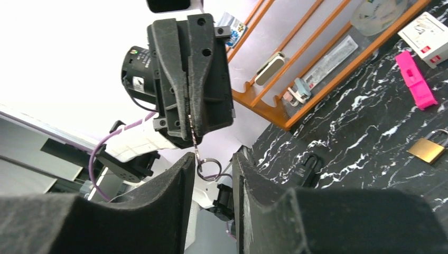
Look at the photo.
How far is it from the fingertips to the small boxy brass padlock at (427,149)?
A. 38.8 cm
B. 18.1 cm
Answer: A
